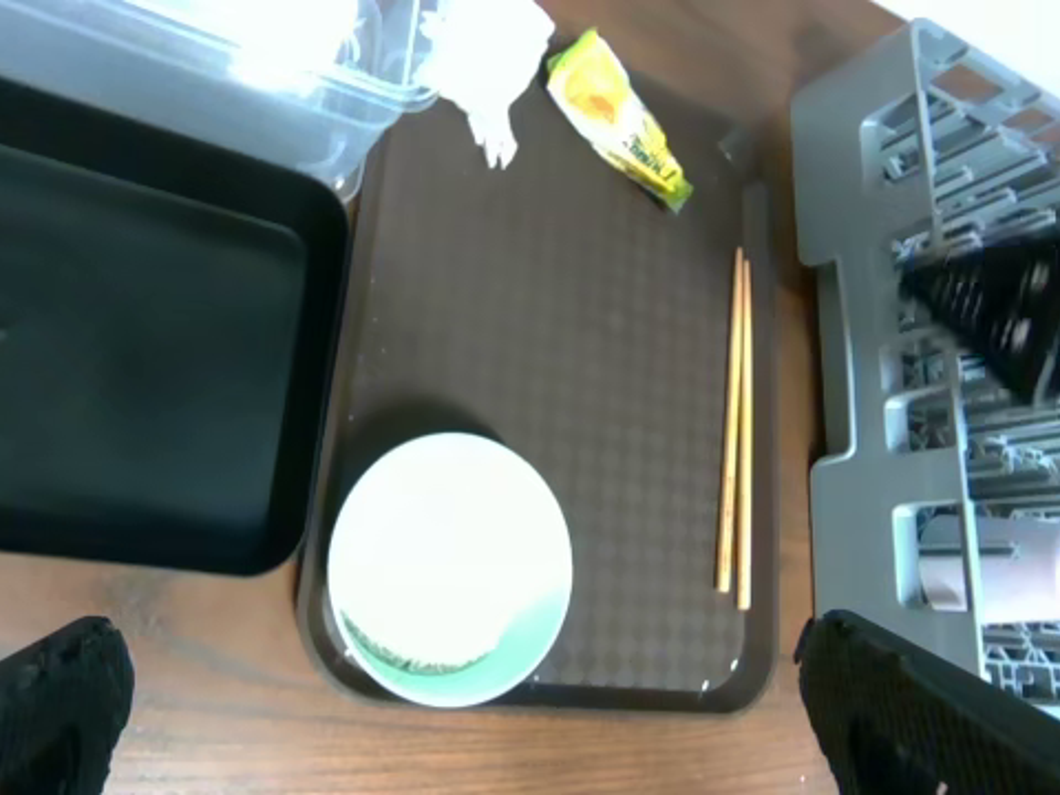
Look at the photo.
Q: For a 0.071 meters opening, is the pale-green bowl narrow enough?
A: no
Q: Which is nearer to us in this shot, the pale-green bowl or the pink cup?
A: pale-green bowl
